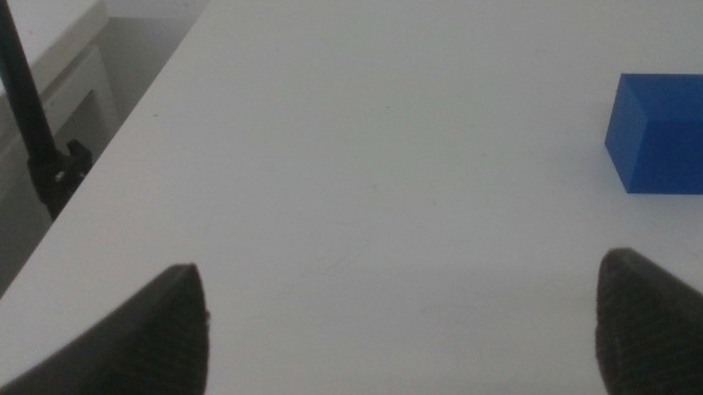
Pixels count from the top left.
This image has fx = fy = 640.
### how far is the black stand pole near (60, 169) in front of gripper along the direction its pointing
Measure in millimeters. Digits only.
325

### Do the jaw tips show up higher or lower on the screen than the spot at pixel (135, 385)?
higher

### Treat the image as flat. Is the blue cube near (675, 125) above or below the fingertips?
above

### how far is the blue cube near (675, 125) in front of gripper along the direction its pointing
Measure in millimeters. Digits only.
211

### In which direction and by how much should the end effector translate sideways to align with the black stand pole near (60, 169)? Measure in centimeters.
left: 23.7

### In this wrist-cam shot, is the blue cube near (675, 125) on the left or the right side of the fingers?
right

